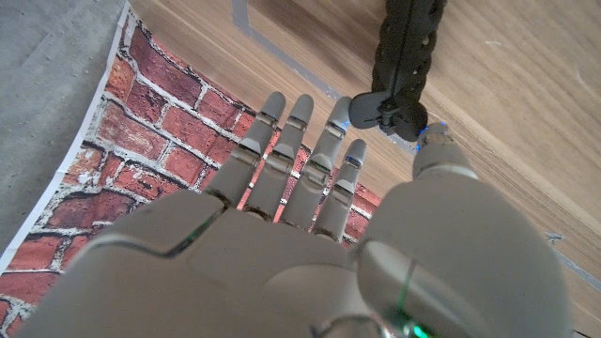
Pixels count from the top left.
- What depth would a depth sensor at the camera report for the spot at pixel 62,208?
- 32.3 cm.
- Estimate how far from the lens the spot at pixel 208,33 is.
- 28.2 cm.
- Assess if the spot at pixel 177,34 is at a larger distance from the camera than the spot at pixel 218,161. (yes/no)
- No.
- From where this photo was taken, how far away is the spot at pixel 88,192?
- 34.8 cm.
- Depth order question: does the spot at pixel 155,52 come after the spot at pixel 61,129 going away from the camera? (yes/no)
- Yes.
